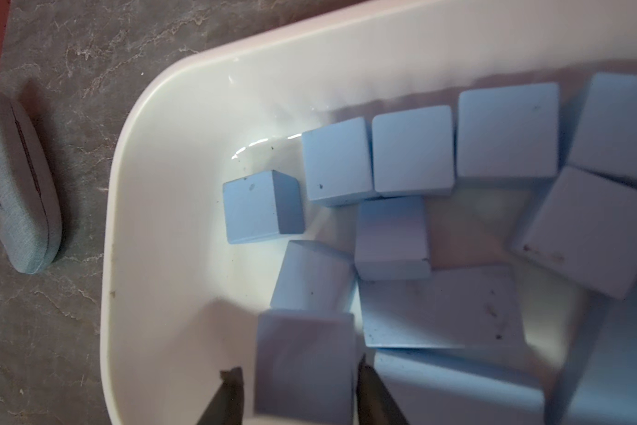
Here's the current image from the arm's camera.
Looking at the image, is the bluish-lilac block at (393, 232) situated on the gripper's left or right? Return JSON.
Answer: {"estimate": "right"}
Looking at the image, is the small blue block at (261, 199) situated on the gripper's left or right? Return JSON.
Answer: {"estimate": "left"}
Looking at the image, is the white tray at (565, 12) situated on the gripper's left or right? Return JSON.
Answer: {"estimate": "right"}
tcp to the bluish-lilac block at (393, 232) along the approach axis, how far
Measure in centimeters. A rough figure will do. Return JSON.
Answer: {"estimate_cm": 5}
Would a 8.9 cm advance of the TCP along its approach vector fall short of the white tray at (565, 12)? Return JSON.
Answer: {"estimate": false}
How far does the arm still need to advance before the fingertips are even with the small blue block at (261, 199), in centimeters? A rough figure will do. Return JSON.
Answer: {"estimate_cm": 7}
